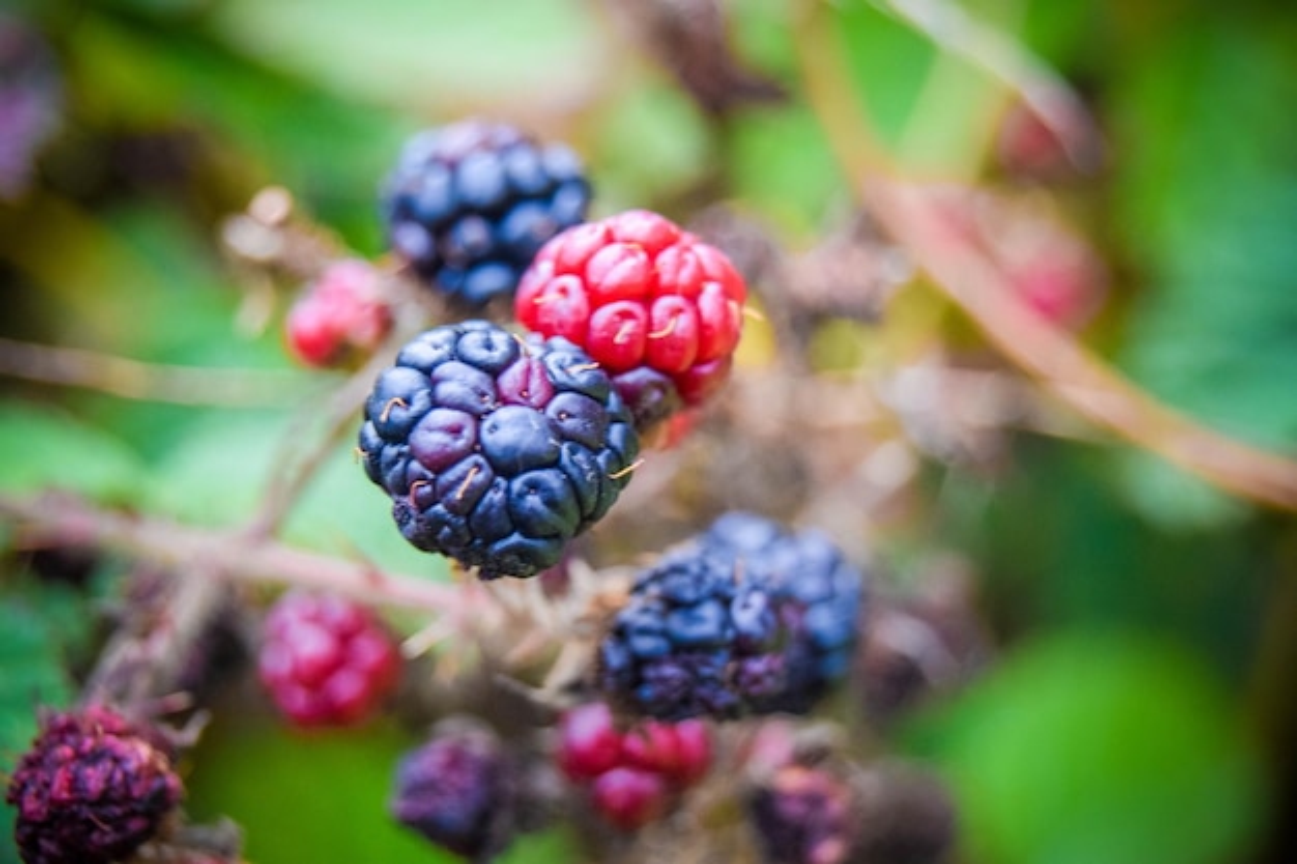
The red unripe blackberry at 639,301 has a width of 15 mm.
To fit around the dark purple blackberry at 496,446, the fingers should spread 18 mm.
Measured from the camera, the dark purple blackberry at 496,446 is 123 mm away.
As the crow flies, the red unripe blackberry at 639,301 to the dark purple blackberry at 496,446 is 17 mm.
